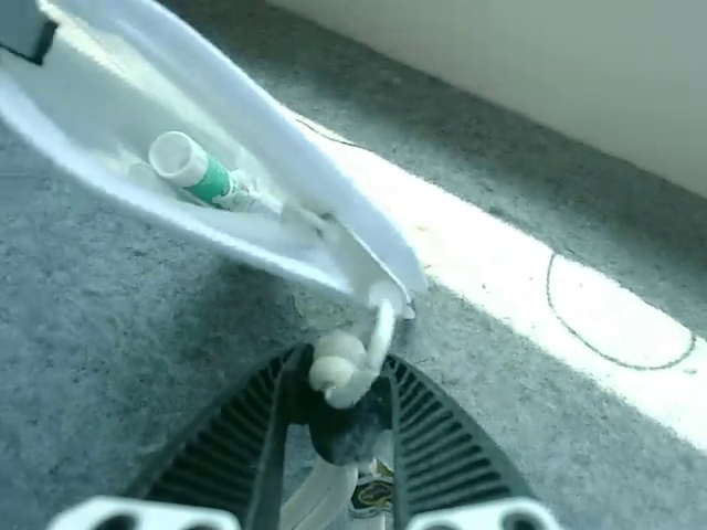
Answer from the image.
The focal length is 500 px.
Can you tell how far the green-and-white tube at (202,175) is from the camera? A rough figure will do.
21cm.
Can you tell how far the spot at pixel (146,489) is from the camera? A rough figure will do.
8cm.
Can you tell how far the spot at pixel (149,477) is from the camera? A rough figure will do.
8cm.
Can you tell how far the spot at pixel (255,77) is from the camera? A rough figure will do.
45cm.
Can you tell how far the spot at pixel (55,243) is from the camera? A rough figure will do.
30cm.
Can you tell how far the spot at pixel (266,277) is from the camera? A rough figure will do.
30cm.
